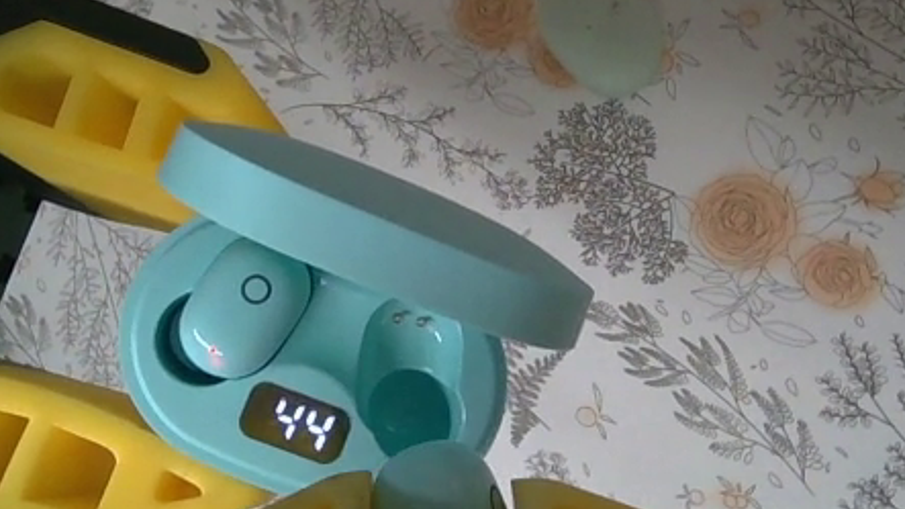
From where the picture was taken, the display at [287, 420] is about 4.6 inches away.
Measured along its longest side, the display at [287, 420] is about 0.6 inches.
The range from the camera to the floral-printed table sheet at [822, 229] is 12.7 inches.
From the viewpoint of this photo, the charging case is 4.6 inches away.
